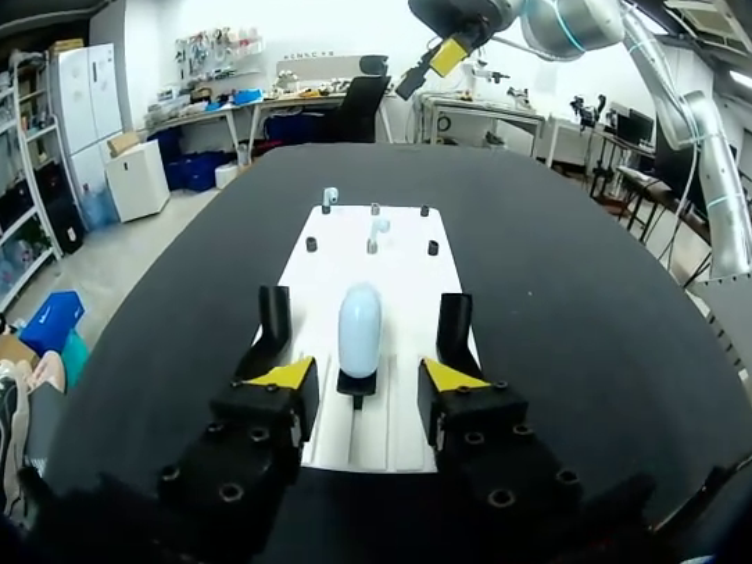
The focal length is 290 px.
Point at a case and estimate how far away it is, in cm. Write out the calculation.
Location: (361, 327)
Opposite edges: (360, 284), (360, 378)
Size in the image = 378 - 284 = 94 px
True size ≈ 5.1 cm
Distance = focal length · true size / size in the image = 290 · 5.1 / 94 = 15.7 cm
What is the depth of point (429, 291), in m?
0.24
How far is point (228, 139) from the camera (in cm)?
276.7
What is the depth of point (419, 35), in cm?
230.6
